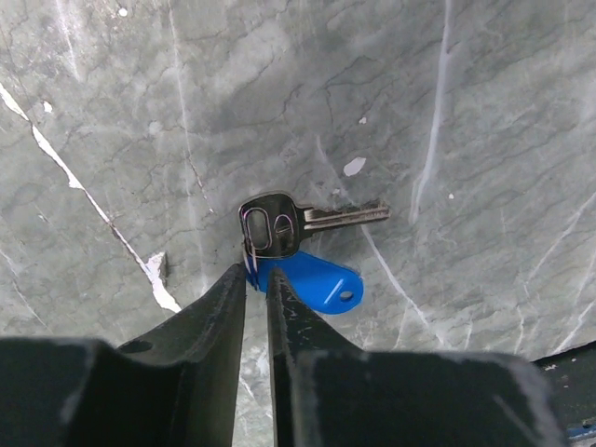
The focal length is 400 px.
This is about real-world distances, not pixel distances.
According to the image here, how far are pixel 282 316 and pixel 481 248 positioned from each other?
0.330 feet

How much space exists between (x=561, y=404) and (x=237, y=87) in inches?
9.01

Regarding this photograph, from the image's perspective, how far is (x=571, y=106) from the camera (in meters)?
0.135

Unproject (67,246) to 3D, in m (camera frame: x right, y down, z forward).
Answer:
(-0.083, 0.008, 0.139)

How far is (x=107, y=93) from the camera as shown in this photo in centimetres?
11.5

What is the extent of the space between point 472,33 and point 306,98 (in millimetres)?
51

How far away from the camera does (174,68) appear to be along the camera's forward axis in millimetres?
114

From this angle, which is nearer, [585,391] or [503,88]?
[503,88]

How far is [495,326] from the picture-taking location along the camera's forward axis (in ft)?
0.602

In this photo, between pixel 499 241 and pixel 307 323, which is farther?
pixel 499 241

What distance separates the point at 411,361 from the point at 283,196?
0.353 ft

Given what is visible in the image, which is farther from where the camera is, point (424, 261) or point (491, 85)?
point (424, 261)

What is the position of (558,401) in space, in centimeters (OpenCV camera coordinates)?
(13.5, 9.3, 21.6)

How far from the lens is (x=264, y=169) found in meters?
0.133

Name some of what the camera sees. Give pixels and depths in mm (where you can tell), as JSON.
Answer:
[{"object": "grey marble table", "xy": [112, 121], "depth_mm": 119}, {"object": "keyring", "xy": [254, 233]}, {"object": "metal key", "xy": [289, 222], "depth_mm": 142}, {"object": "blue oval tag", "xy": [324, 282], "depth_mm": 157}]

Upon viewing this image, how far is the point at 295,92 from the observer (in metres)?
0.122

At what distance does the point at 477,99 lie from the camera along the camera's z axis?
0.130m

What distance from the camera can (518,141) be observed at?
0.455 feet
